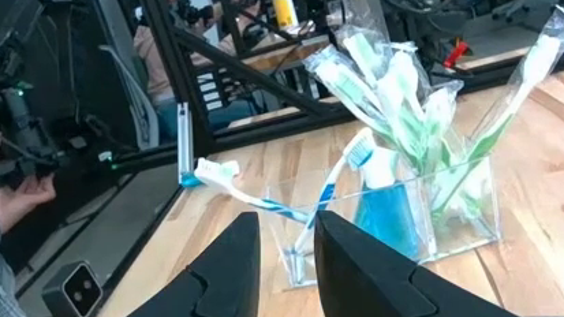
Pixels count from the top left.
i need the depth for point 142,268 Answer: 19.7 inches
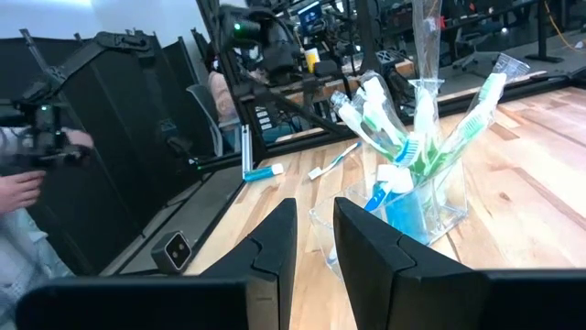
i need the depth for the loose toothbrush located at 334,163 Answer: 25.3 inches
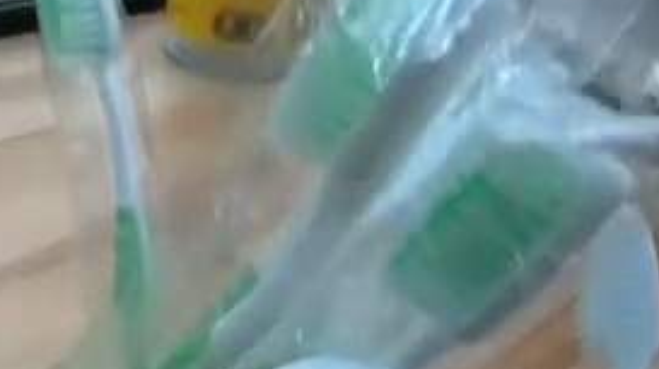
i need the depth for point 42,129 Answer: 17.1 inches
